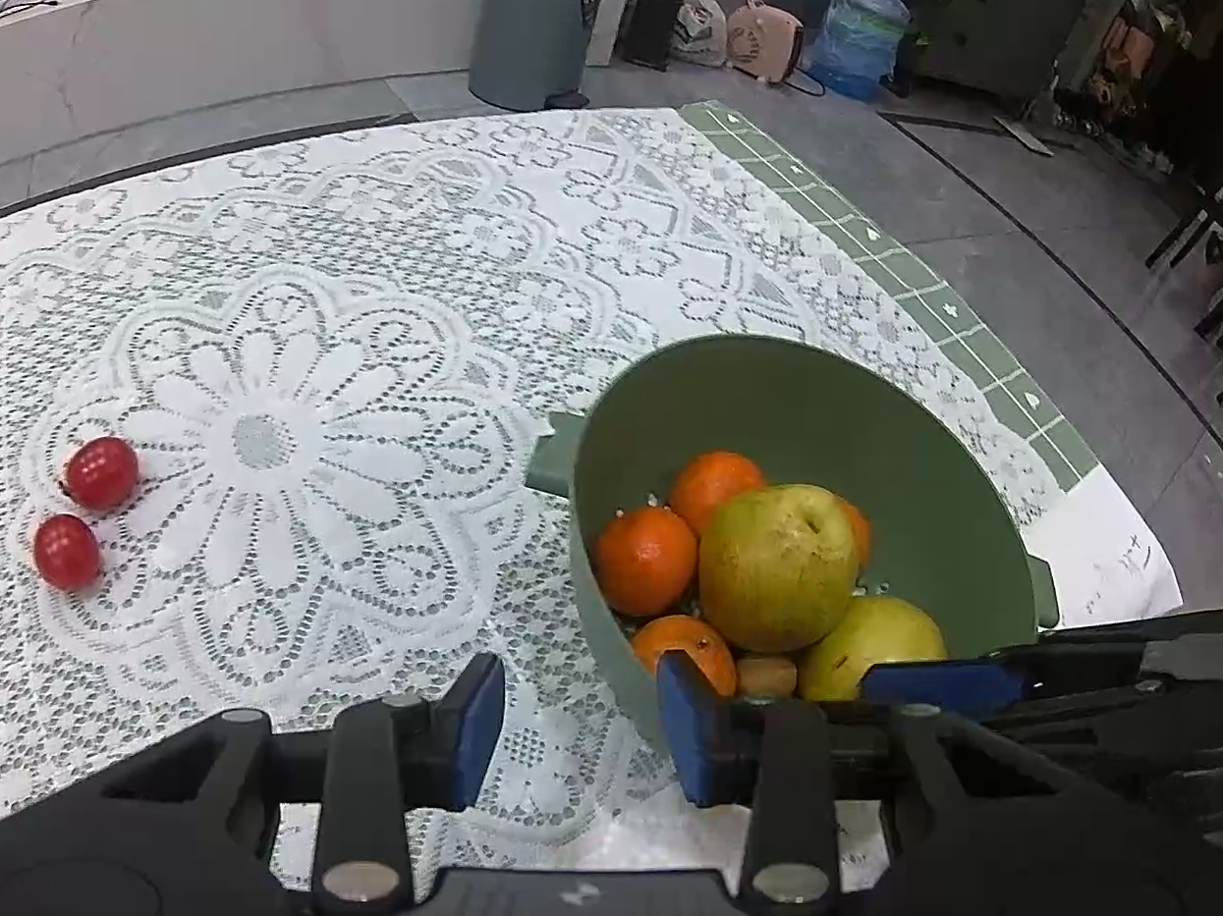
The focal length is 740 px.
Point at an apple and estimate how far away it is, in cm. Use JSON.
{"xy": [779, 550], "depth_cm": 24.9}
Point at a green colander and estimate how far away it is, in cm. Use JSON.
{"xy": [811, 417], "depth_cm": 33.2}
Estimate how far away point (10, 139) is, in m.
1.00
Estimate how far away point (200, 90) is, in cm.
120.4
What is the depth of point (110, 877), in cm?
5.0
